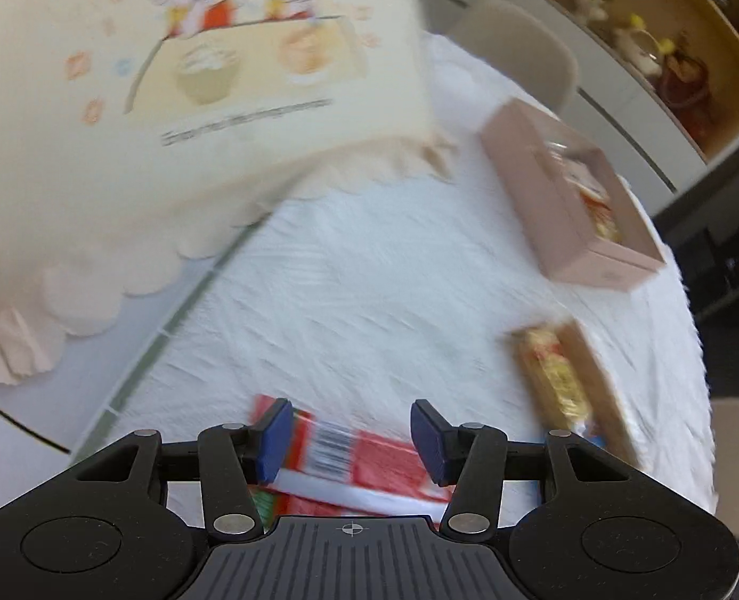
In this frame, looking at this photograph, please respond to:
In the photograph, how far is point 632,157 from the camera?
120.1 centimetres

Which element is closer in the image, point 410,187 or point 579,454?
point 579,454

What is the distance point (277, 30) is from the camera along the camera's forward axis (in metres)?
0.195

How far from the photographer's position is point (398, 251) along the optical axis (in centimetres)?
28.2

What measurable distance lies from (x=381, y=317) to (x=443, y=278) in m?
0.069

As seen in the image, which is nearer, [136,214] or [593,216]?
[136,214]

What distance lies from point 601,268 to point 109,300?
41.7 centimetres

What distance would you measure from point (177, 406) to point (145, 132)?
140mm

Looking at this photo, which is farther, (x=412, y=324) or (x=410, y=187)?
(x=410, y=187)

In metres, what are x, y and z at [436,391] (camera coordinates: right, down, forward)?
(0.041, 0.056, 0.240)

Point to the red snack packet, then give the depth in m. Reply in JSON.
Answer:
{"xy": [376, 467], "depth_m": 0.187}

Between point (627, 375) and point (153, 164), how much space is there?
0.458 m

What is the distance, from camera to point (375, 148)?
0.310 m

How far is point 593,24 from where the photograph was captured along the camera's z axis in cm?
105.5

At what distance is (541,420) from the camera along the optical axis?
268 mm

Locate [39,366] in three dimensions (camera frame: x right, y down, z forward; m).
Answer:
(-0.165, 0.032, 0.147)

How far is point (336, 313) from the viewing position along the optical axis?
23.4cm

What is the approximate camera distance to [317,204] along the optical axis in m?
0.266
